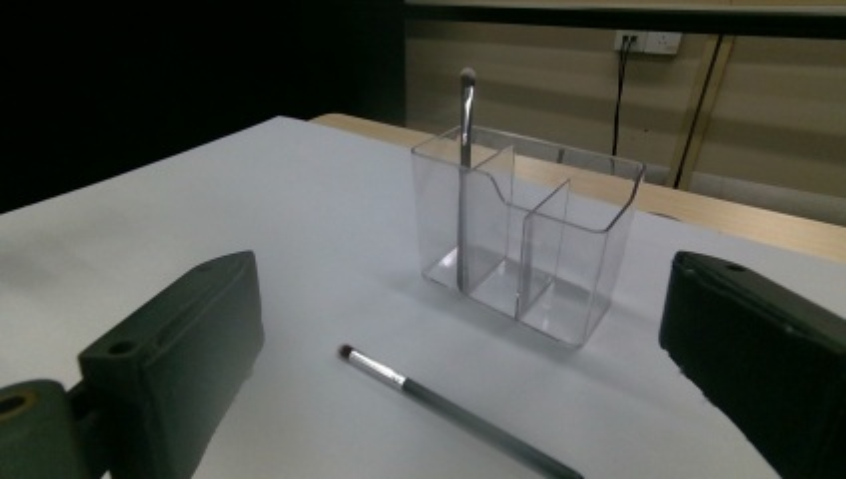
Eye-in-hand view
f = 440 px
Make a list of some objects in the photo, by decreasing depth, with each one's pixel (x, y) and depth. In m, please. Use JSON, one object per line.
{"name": "white power outlet", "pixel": [641, 40], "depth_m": 1.251}
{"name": "makeup brush", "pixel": [467, 76], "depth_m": 0.300}
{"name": "clear plastic organizer", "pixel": [533, 232], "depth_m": 0.238}

